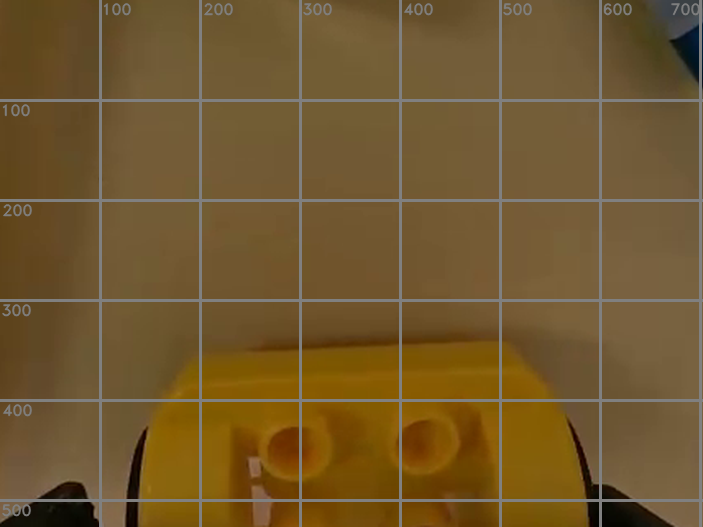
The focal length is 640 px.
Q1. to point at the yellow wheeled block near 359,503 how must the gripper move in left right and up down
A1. Right 0.3 centimeters, up 0.7 centimeters

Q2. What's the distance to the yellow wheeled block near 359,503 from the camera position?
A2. 8.9 centimeters

